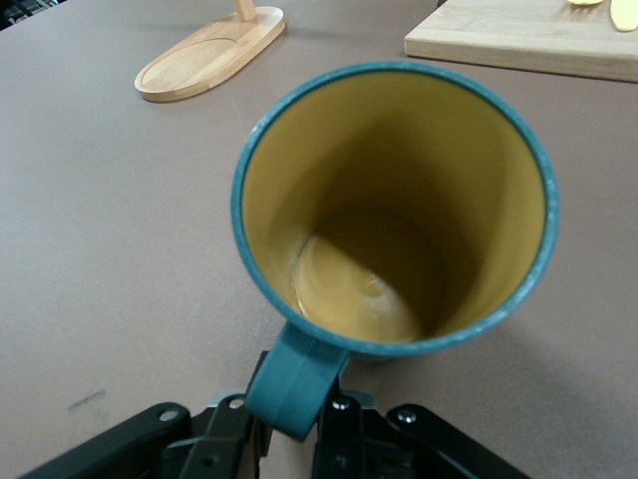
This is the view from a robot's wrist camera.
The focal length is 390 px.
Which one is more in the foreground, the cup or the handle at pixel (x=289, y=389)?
handle
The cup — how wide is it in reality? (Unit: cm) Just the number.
7.6
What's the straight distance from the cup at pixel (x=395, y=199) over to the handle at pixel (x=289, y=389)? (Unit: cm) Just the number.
8.9
